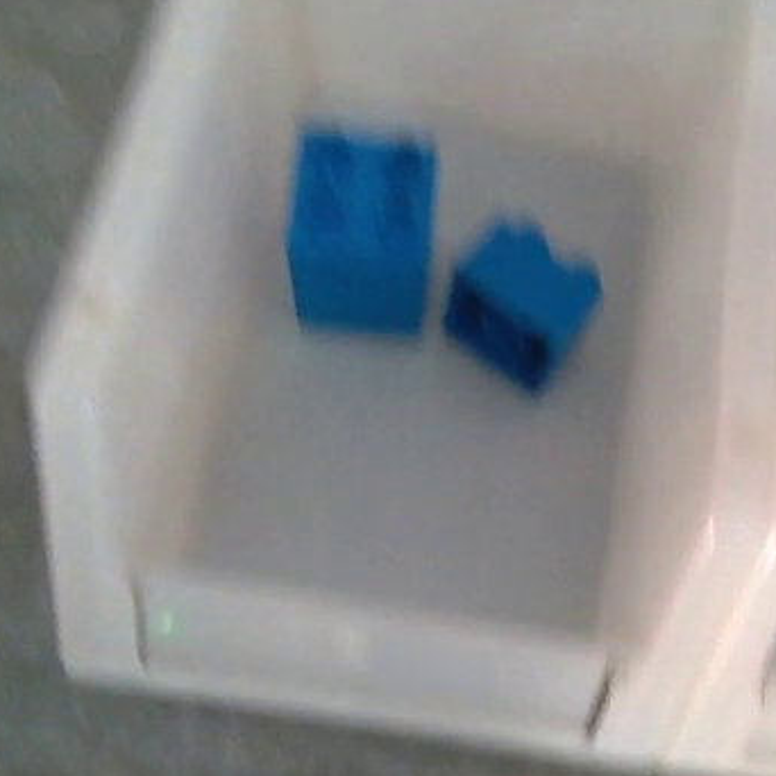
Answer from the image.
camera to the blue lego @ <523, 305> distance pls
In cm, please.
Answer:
20.4 cm
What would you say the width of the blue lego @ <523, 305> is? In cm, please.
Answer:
3.2 cm
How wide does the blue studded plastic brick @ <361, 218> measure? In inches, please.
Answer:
1.2 in
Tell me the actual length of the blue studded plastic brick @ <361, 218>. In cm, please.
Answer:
4.5 cm
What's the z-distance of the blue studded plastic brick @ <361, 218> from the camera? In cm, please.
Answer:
19.8 cm
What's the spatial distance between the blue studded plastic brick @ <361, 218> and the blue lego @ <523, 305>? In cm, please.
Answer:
4.0 cm
